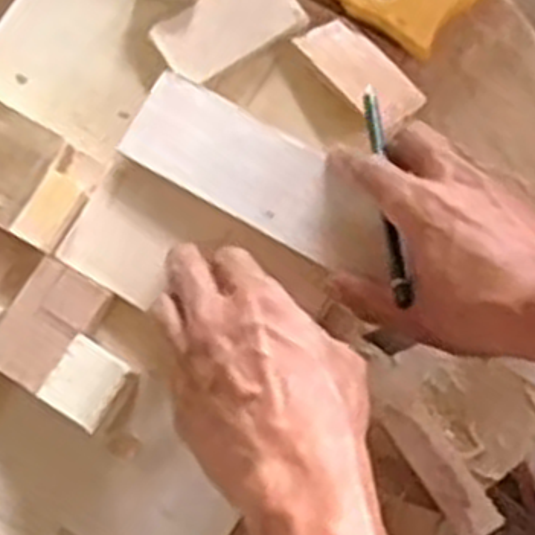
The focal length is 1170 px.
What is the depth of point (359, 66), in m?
0.664
